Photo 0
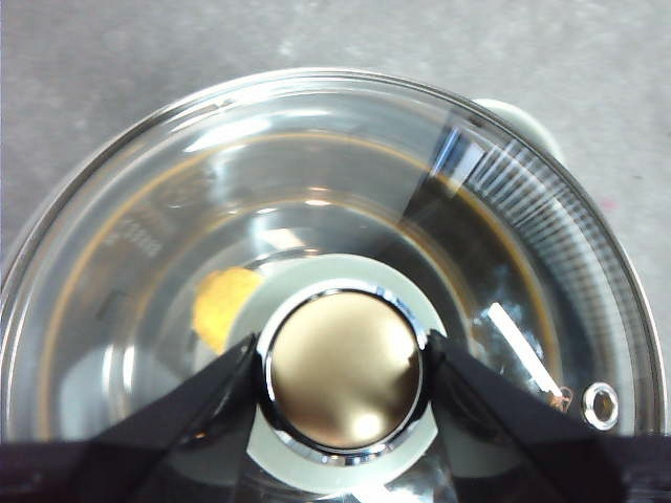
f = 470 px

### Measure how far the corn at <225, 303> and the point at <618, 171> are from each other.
32.2 cm

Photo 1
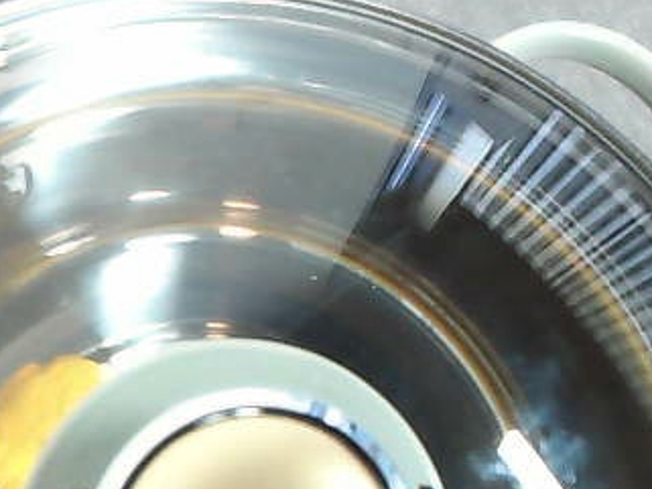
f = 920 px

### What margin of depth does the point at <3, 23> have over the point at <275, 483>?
8.2 cm

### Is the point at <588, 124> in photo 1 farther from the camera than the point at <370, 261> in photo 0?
yes

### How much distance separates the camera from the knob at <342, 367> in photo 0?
11.4 cm

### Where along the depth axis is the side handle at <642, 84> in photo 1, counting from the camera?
24.9 cm

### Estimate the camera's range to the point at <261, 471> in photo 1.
11.3 cm

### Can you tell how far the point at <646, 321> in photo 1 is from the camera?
21.4 cm

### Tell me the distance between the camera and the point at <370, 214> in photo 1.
22.5 cm

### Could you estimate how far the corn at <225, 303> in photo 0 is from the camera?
22.1 cm

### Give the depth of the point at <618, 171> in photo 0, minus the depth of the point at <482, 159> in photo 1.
15.8 cm

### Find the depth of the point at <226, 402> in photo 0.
9.9 cm

